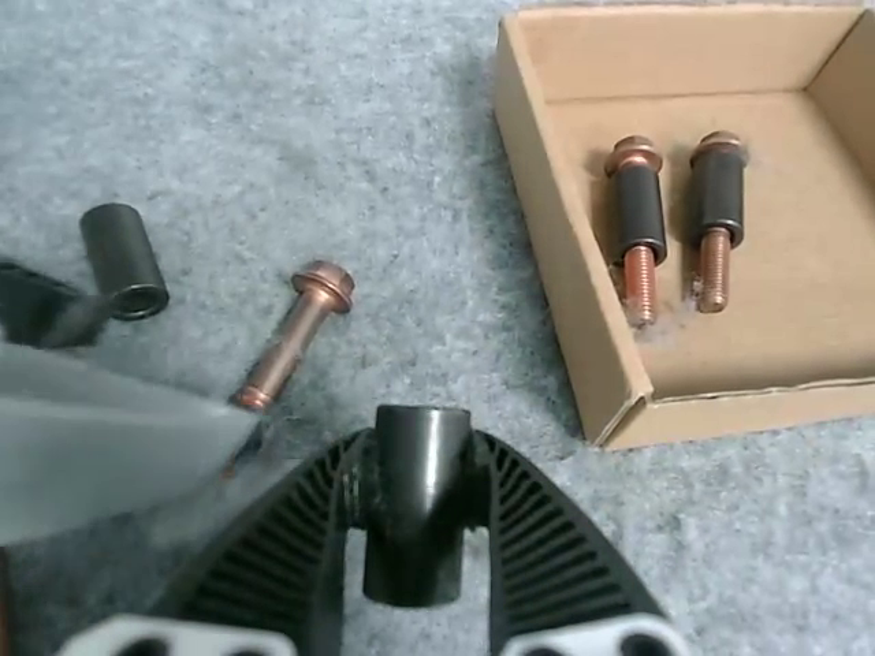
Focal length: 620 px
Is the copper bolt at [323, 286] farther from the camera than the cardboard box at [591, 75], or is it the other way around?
cardboard box
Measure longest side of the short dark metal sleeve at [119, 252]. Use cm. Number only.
3.7
